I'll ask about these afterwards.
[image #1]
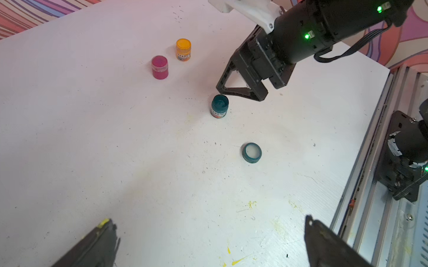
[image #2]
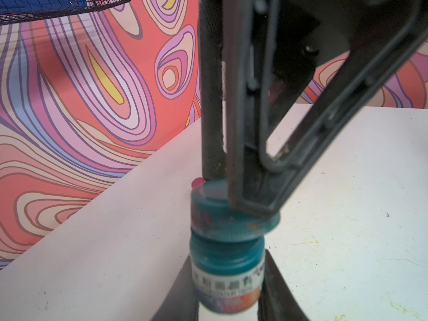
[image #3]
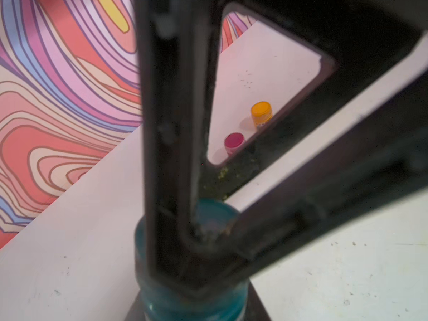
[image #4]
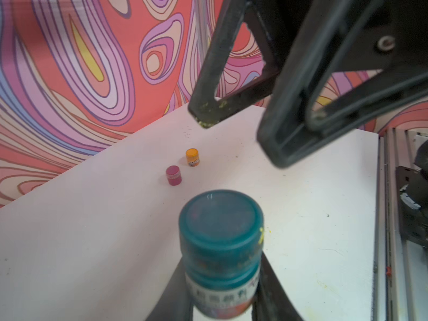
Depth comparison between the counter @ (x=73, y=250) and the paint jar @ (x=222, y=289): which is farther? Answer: the counter
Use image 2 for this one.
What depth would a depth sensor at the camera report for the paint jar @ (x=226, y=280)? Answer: 6.7cm
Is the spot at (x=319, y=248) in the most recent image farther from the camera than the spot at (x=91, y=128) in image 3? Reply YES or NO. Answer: NO
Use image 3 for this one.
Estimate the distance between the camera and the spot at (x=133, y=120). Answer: 57.4cm
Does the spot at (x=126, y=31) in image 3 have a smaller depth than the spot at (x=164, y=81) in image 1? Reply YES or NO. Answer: NO
